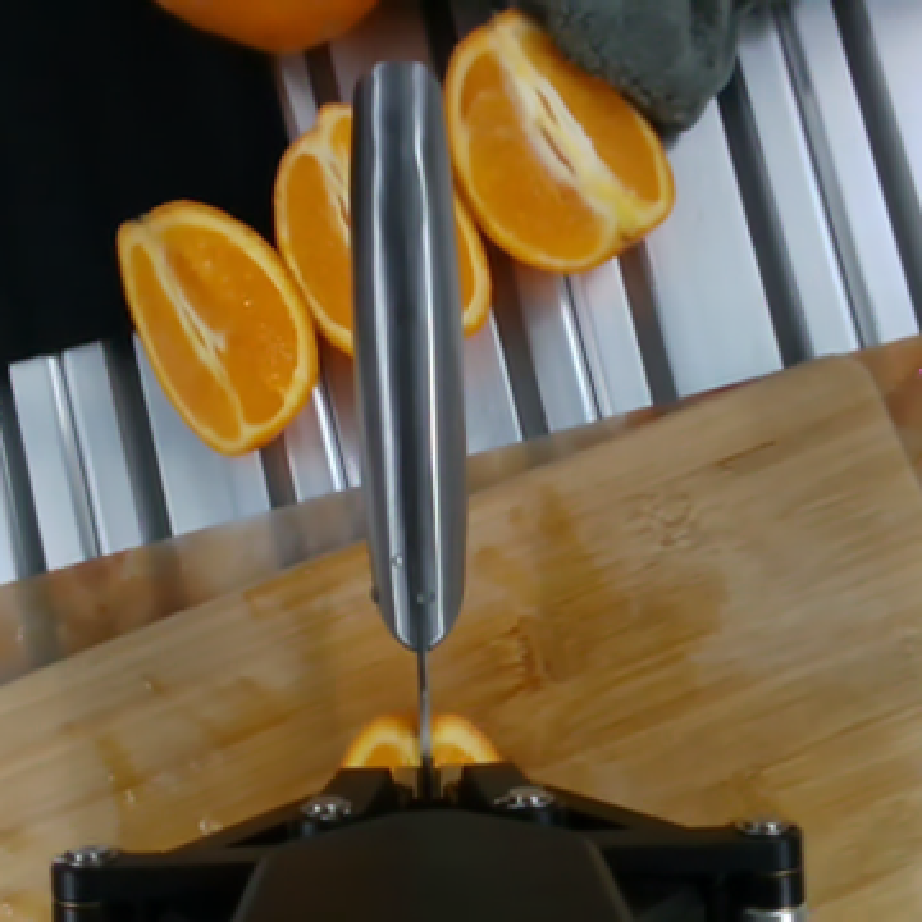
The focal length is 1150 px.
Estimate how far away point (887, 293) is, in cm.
34.5
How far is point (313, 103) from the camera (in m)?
0.364
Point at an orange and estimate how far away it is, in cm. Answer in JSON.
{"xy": [557, 144], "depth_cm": 31.9}
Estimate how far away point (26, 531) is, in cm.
36.1
